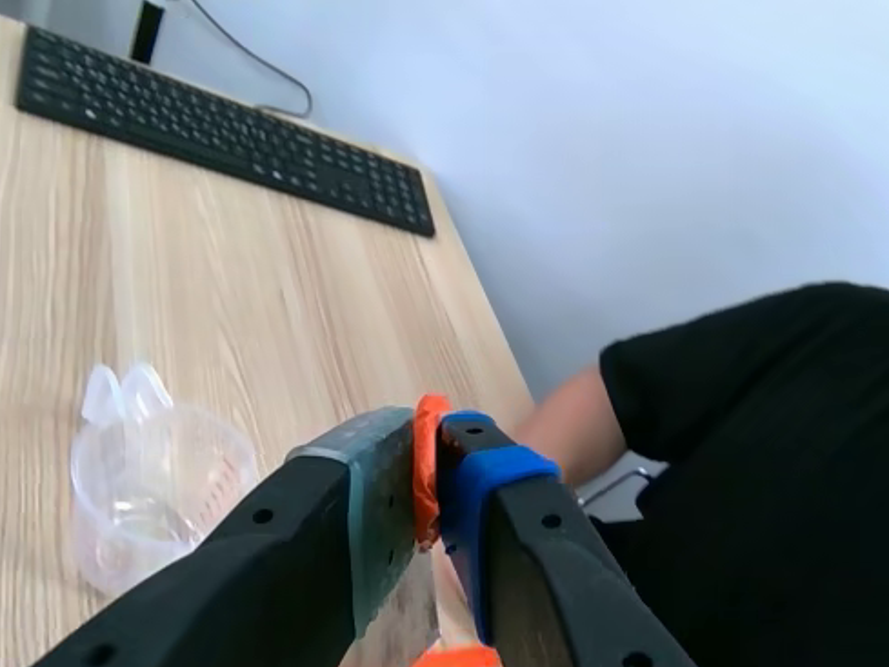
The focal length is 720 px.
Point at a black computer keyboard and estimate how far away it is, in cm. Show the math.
Position in the image: (79, 88)
Opposite edges: (23, 67), (427, 201)
Span in pixels = sqrt((427 - 23)^2 + (201 - 67)^2) = 426 px
Actual span: about 40.8 cm
Distance from the camera = focal length * actual span / span in pixels = 720 * 40.8 / 426 = 69.0 cm
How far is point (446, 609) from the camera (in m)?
0.520
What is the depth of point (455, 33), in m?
0.829
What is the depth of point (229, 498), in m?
0.410
